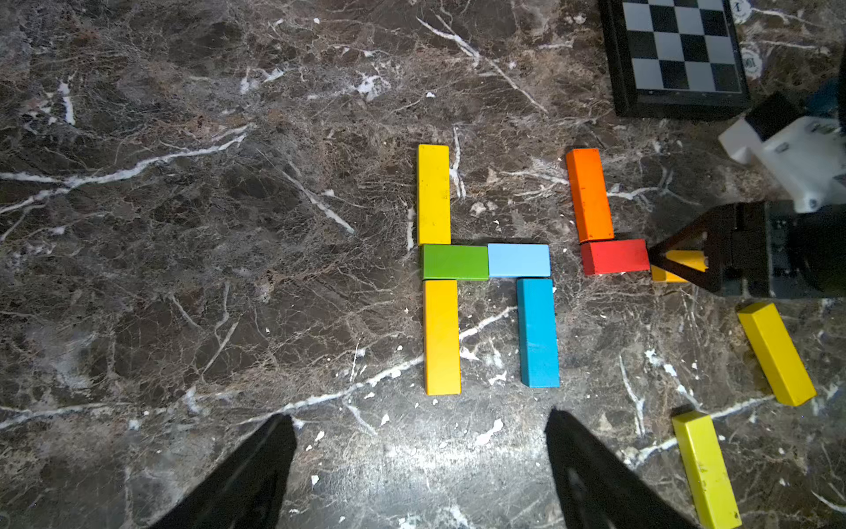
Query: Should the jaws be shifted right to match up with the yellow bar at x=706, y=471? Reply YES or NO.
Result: YES
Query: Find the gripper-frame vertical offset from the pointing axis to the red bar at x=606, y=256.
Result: down by 0.04 meters
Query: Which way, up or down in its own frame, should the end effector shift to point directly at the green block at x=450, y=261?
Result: down
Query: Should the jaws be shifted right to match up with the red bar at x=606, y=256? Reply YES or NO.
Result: YES
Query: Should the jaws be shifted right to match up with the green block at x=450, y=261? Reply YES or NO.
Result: YES
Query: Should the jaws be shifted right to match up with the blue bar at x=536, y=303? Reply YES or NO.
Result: YES
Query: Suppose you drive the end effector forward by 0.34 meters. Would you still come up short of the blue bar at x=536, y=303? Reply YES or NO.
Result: NO
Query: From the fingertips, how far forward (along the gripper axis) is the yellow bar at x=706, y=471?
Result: 0.09 meters
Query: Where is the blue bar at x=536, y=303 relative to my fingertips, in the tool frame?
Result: right by 0.11 meters, down by 0.07 meters and forward by 0.16 meters
